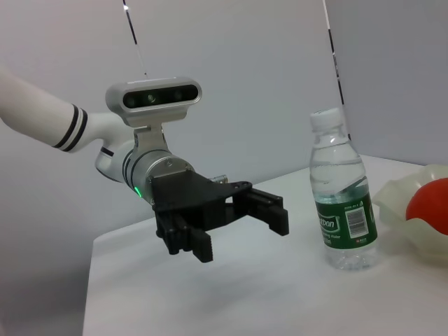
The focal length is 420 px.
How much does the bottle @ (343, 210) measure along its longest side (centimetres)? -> 17.7 cm
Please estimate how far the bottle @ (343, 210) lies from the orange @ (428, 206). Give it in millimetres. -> 97 mm
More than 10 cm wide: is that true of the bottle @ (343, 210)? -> No
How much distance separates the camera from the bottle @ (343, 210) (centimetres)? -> 45.2 cm
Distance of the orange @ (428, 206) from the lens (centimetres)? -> 46.6 cm
